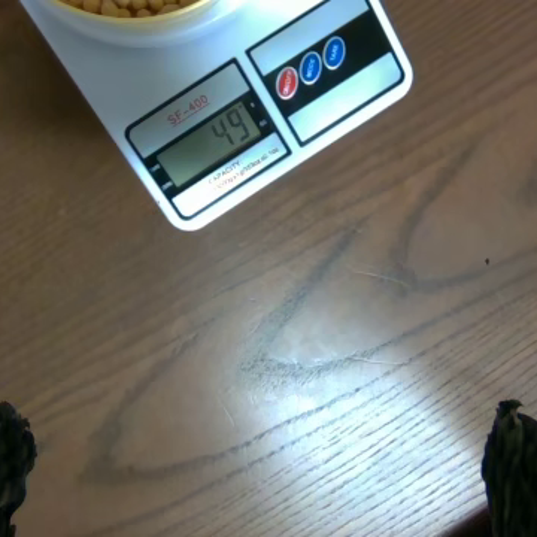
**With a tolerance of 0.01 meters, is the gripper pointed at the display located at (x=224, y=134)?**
No.

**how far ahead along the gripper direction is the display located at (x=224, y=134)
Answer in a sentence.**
Ignoring sideways offset, the display located at (x=224, y=134) is ahead of the fingertips along the gripper's pointing direction by 0.183 meters.

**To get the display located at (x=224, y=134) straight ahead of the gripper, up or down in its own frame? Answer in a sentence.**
For pointing at the display located at (x=224, y=134), the required vertical shift in the tool frame is up.

